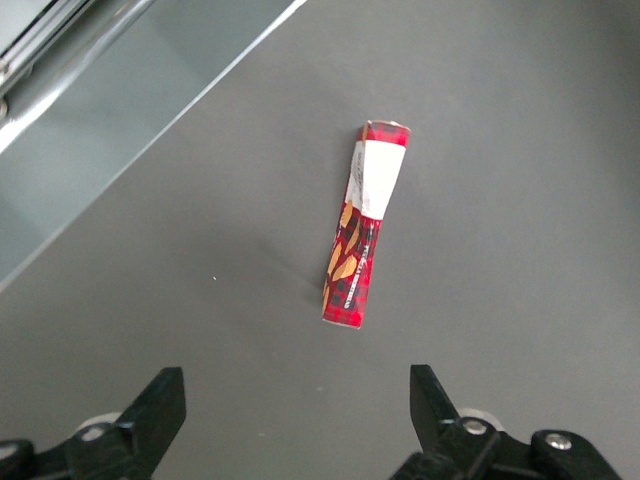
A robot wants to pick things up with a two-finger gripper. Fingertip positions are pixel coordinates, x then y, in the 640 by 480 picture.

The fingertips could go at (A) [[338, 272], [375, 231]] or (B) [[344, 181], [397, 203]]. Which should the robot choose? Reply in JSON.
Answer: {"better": "B", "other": "too_narrow"}

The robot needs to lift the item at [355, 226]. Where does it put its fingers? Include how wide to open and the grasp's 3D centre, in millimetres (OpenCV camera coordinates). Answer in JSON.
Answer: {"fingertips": [[333, 238], [399, 210]], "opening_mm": 77, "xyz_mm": [47, -22, 422]}

